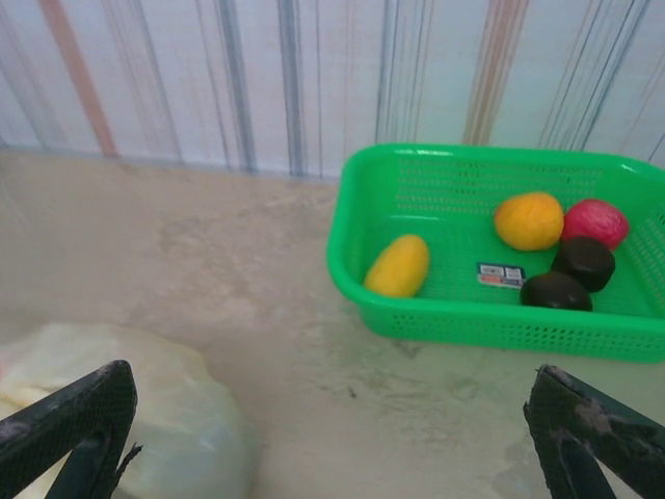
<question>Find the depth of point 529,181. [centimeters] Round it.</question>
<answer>51 cm</answer>
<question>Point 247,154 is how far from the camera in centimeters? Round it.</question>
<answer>68 cm</answer>
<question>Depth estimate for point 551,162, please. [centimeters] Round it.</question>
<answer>49 cm</answer>
